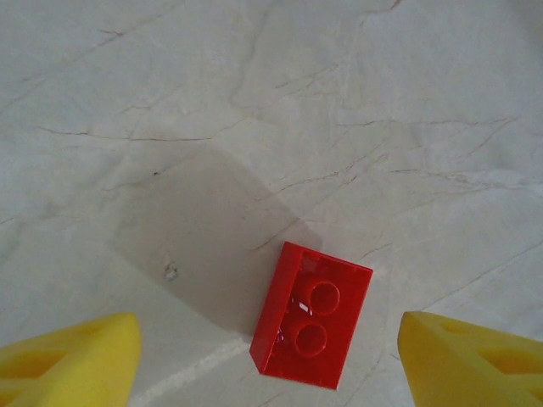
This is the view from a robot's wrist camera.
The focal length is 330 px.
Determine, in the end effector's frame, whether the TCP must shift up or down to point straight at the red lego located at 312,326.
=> down
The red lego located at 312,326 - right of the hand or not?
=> Yep
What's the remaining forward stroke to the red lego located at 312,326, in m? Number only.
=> 0.024
